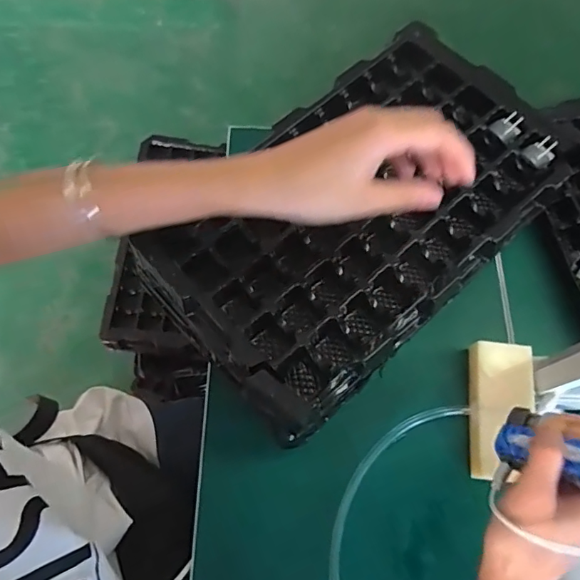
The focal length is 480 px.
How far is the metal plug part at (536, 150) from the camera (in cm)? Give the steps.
Endpoints: (530, 165), (556, 140)
Actual size ≈ 3.2 cm
Size in the image = √((556 - 530)² + (165 - 140)²) = 36 px
Distance = focal length × actual size / size in the image = 480 × 3.2 / 36 = 42.7 cm
